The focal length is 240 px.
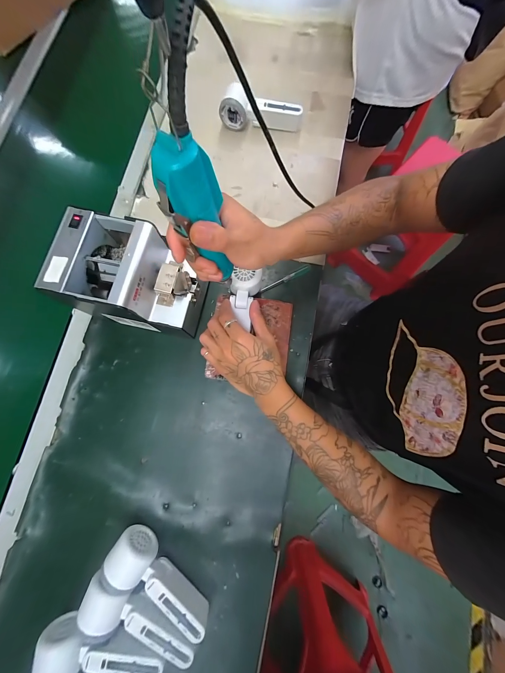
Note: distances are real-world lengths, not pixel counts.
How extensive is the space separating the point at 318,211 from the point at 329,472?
358 millimetres

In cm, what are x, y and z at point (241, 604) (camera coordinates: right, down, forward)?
(-1.6, 39.6, 34.9)

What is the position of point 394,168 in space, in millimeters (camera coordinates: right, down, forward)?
(755, -897, 1261)

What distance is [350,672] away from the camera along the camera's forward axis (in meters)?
0.599

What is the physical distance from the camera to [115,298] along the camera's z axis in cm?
29.9

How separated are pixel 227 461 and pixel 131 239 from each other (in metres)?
0.364

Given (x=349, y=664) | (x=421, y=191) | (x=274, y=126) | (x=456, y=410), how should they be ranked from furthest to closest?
(x=349, y=664) → (x=274, y=126) → (x=421, y=191) → (x=456, y=410)

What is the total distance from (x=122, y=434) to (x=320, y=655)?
807 millimetres

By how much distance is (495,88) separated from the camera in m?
1.304

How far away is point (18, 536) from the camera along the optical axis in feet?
1.188

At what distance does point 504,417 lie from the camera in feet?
0.644

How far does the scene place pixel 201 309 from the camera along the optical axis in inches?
17.19

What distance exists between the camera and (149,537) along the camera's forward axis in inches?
13.82

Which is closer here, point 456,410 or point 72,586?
point 456,410

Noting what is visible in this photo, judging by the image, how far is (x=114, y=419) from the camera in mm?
409

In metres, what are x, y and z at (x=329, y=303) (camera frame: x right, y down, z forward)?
(0.190, -0.082, 0.581)

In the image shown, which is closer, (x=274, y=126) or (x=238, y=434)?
(x=238, y=434)

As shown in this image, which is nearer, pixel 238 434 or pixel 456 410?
pixel 456 410

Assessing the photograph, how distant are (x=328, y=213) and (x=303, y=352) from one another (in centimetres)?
22.3

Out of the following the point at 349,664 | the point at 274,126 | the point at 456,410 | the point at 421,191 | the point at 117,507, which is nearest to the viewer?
the point at 456,410

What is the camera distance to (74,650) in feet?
1.027

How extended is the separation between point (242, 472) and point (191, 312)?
28.6cm

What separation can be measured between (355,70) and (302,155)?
266 millimetres
